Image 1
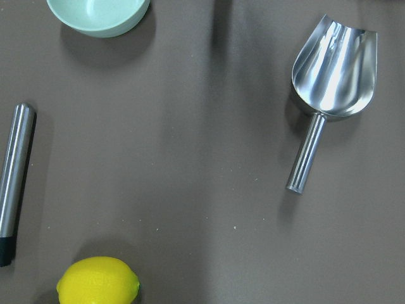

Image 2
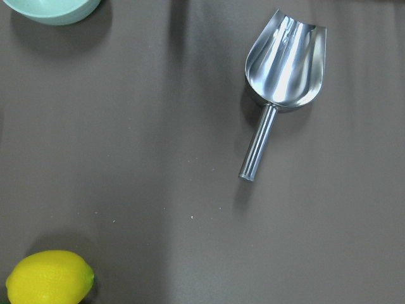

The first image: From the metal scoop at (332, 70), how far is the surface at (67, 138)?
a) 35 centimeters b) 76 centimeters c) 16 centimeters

a

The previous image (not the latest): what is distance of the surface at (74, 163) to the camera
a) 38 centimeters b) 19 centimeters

a

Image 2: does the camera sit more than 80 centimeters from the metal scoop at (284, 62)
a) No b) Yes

a

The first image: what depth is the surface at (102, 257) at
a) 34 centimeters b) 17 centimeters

a

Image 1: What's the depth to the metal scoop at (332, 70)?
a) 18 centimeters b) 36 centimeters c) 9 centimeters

b

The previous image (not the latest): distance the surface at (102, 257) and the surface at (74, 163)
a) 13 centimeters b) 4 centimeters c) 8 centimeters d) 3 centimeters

a

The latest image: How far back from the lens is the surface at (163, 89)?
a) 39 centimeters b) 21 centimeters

a

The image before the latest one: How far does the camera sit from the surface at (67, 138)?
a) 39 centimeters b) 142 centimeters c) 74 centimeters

a

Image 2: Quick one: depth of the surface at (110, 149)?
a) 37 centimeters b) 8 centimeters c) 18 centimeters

a

